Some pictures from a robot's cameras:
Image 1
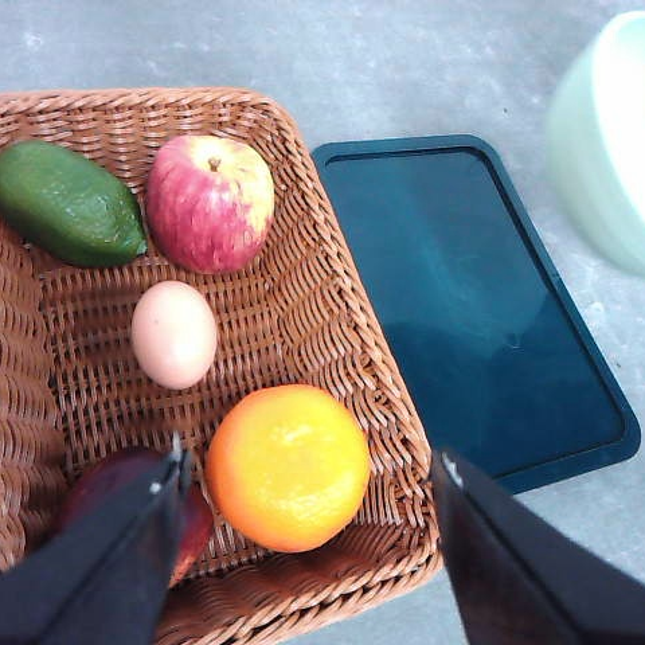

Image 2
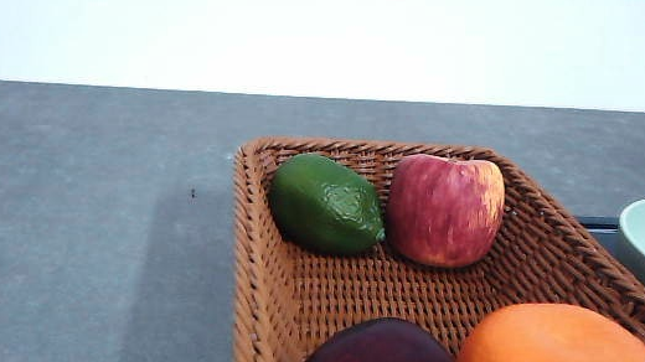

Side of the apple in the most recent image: right.
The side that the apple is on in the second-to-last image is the left.
